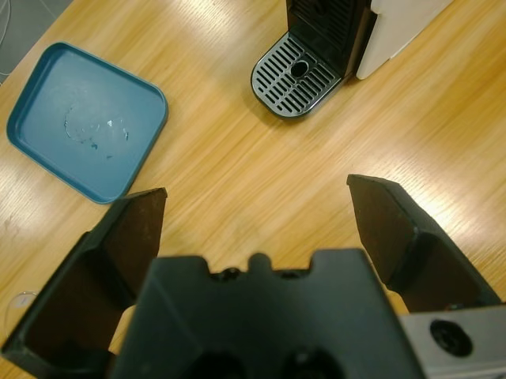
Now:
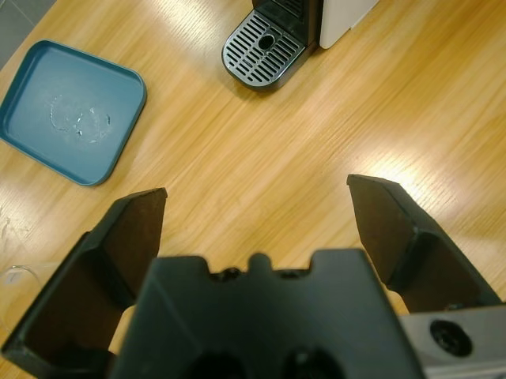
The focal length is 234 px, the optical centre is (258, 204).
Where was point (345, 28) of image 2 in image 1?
[385, 59]
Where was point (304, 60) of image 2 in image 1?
[337, 90]
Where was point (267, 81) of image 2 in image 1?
[298, 112]
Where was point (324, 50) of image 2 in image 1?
[359, 80]
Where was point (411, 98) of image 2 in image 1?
[448, 140]
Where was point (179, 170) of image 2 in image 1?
[197, 195]
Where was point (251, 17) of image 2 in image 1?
[285, 40]
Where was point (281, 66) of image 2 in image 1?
[313, 97]
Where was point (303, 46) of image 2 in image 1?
[338, 78]
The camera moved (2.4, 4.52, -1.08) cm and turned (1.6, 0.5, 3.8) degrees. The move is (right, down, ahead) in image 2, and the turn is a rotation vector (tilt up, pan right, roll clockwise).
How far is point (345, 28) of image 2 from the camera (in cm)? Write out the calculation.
Match in image 1: (385, 59)
Lens distortion: small
Corrected for the turn = (385, 59) rotated by (-1.6, -0.5, -3.8) degrees = (371, 61)
Shift in y = 61 - 28 = 33 px
Pixels from centre = 61 - 204 = -143 px
Depth = (focal length * move down - pixels from centre * move ahead) / shift = (234 * 4.52 - (-143) * (-1.08)) / 33 = (1057.68 - 154.44) / 33 = 903.24 / 33 = 27.4 cm
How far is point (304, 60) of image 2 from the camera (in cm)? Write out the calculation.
Match in image 1: (337, 90)
Lens distortion: small
Corrected for the turn = (337, 90) rotated by (-1.6, -0.5, -3.8) degrees = (326, 93)
Shift in y = 93 - 60 = 33 px
Pixels from centre = 93 - 204 = -111 px
Depth = (focal length * move down - pixels from centre * move ahead) / shift = (234 * 4.52 - (-111) * (-1.08)) / 33 = (1057.68 - 119.88) / 33 = 937.8 / 33 = 28.4 cm
